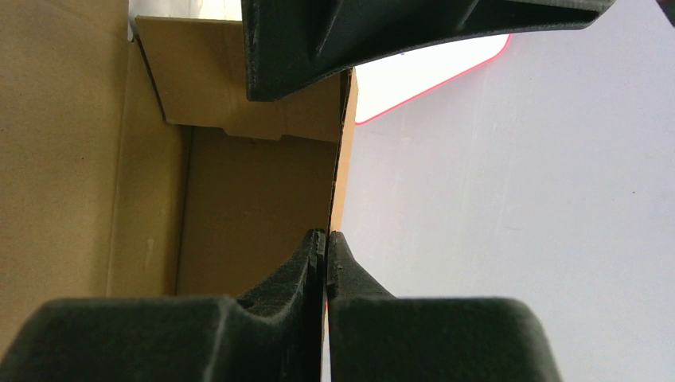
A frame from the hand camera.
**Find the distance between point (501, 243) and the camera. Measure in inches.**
It's roughly 24.1 in from the lens.

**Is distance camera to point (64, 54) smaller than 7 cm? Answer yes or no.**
no

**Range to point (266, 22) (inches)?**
4.1 in from the camera.

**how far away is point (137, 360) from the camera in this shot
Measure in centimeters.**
Point (137, 360) sits about 3.0 cm away.

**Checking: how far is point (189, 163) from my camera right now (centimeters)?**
I'd estimate 19.5 cm.

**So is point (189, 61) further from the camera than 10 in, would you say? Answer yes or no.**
no

